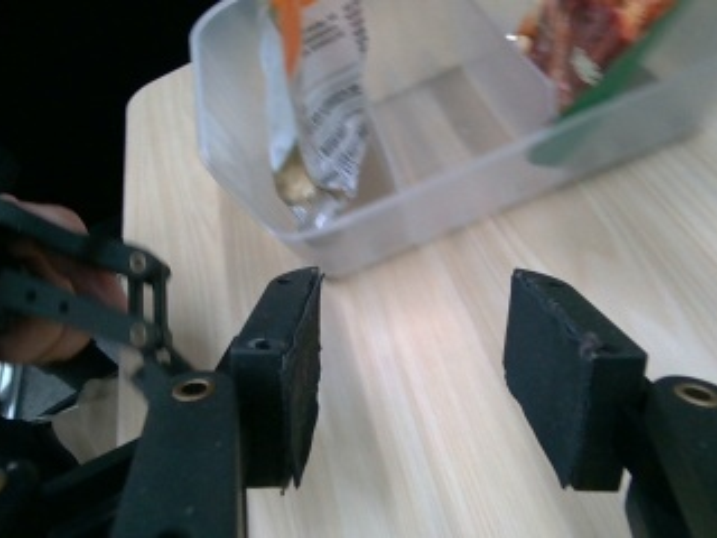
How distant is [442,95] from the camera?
0.31 meters

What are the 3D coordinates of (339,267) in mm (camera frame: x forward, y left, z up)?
(246, 10, 1)

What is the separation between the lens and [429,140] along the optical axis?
11.52 inches

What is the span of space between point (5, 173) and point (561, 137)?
373 millimetres

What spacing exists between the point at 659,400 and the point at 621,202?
0.19m

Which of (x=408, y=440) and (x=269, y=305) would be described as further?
(x=408, y=440)

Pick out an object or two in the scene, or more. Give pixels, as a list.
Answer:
- clear tub [386, 238]

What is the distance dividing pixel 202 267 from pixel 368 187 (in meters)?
0.11

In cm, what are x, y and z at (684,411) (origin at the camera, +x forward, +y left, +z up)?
(6.4, -4.3, -1.9)

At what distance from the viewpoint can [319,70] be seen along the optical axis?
0.22 metres

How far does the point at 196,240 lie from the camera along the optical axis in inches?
12.31

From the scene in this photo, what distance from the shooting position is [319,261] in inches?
9.32

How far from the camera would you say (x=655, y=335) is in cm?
19.4

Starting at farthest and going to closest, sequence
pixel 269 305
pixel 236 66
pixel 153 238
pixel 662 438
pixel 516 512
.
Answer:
1. pixel 153 238
2. pixel 236 66
3. pixel 516 512
4. pixel 269 305
5. pixel 662 438

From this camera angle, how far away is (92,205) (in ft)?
3.68

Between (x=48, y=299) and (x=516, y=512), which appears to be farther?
(x=516, y=512)

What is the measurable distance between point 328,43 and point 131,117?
0.28 meters

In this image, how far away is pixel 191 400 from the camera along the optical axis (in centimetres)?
6.7
